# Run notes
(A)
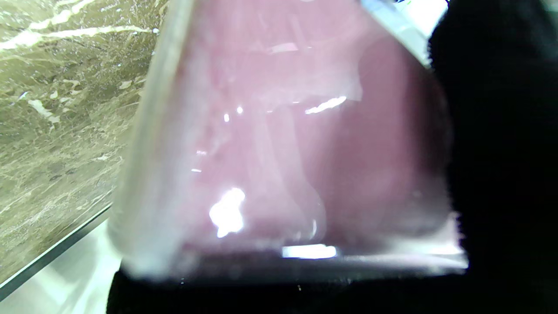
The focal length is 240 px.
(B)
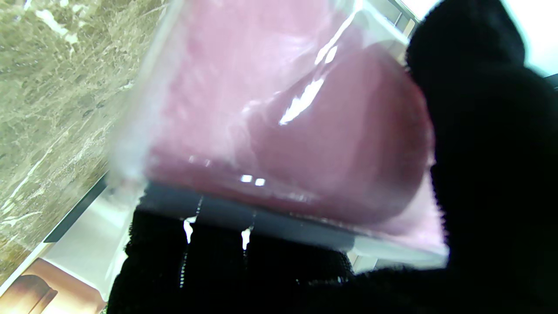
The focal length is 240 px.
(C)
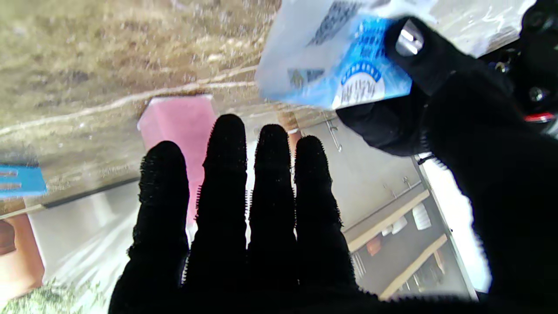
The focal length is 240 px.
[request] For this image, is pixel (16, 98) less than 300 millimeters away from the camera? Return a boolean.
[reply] True
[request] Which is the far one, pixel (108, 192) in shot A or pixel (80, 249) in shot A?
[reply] Pixel (80, 249) in shot A.
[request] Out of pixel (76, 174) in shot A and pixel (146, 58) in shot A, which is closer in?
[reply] Pixel (146, 58) in shot A.
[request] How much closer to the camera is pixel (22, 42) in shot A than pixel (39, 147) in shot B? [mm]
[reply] 73 millimeters.
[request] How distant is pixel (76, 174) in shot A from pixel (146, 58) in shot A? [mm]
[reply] 183 millimeters.
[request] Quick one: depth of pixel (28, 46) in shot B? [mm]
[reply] 142 millimeters.
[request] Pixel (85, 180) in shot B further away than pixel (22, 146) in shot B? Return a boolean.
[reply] True
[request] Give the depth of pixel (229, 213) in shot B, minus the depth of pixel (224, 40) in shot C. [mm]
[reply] -57 millimeters.
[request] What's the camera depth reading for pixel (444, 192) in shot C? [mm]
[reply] 1027 millimeters.
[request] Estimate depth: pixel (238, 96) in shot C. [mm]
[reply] 252 millimeters.
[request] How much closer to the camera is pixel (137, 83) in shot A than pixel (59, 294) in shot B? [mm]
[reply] 186 millimeters.
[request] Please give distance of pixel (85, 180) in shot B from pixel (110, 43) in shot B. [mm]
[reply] 275 millimeters.
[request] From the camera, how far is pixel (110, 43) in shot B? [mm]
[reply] 205 millimeters.
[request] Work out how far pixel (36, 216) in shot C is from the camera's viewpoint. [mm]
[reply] 504 millimeters.
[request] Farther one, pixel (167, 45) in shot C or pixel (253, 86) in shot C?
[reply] Pixel (253, 86) in shot C.
